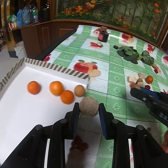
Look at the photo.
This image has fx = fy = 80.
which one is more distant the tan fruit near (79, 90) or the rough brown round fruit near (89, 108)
the tan fruit
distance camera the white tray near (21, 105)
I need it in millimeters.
149 mm
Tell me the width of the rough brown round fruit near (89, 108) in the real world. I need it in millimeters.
27 mm
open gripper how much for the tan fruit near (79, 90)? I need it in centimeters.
2.6 cm
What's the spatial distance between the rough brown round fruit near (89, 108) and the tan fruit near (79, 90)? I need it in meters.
0.084 m
